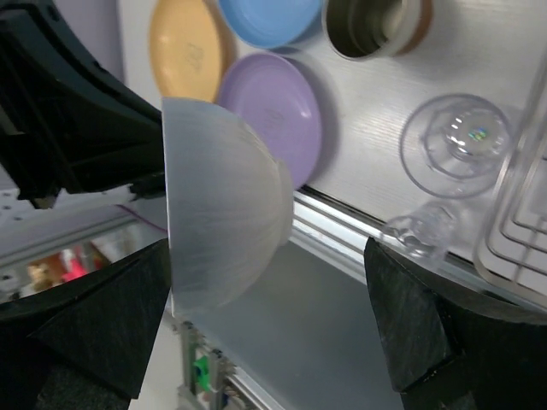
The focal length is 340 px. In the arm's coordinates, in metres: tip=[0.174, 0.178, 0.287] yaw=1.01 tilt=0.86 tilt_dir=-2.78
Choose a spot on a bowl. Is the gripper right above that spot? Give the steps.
Bowl: at (222, 213)
Going straight down, the gripper lands at: (462, 143)
Offset right in the image ≈ -0.011 m
Offset up in the image ≈ 0.018 m (as if seen from straight overhead; perspective puts the point's pixel below the landing spot)
Image right, in the arm's axes = (cos(yaw), sin(yaw)) = (cos(1.01), sin(1.01)) = (0.532, 0.847)
Image up, in the arm's axes = (-sin(yaw), cos(yaw)) = (-0.847, 0.532)
Move = offset right × image right + offset up × image up = -0.011 × (0.532, 0.847) + 0.018 × (-0.847, 0.532) = (-0.021, 0.000) m
New position = tip + move = (0.174, 0.178) + (-0.021, 0.000) = (0.153, 0.178) m
Distance to move = √((-0.021)² + 0.000²) = 0.021 m
Lined up (within 0.02 m)? 0.021 ≥ 0.02, so no
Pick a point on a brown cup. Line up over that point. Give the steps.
Brown cup: at (376, 26)
Going straight down, the gripper lands at: (462, 143)
Offset right in the image ≈ -0.104 m
Offset up in the image ≈ 0.111 m
Image right, in the arm's axes = (cos(yaw), sin(yaw)) = (cos(1.01), sin(1.01)) = (0.532, 0.847)
Image up, in the arm's axes = (-sin(yaw), cos(yaw)) = (-0.847, 0.532)
Move = offset right × image right + offset up × image up = -0.104 × (0.532, 0.847) + 0.111 × (-0.847, 0.532) = (-0.149, -0.029) m
New position = tip + move = (0.174, 0.178) + (-0.149, -0.029) = (0.025, 0.149) m
Distance to move = √((-0.149)² + (-0.029)²) = 0.152 m
Lined up before the move (within 0.02 m)? 0.152 ≥ 0.02, so no
